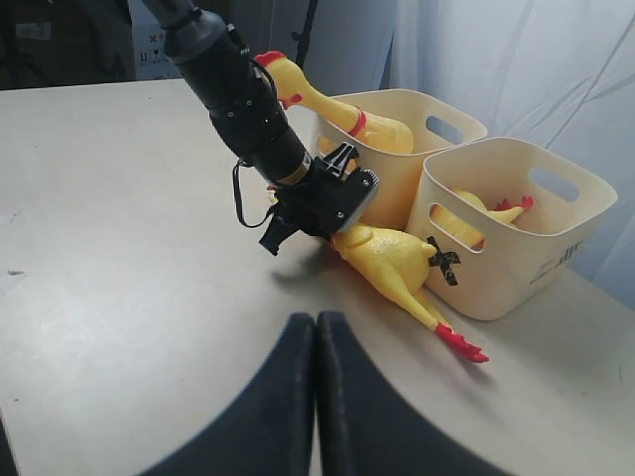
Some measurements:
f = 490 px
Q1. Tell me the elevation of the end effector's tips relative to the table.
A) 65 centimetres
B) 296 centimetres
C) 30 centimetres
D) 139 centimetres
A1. C) 30 centimetres

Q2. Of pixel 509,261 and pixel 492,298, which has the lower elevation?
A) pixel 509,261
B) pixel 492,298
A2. B) pixel 492,298

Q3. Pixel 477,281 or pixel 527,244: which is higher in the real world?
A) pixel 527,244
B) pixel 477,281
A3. A) pixel 527,244

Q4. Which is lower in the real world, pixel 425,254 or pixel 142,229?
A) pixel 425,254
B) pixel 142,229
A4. B) pixel 142,229

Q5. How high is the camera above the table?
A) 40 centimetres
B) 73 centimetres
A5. A) 40 centimetres

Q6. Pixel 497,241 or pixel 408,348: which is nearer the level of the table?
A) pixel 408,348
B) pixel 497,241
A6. A) pixel 408,348

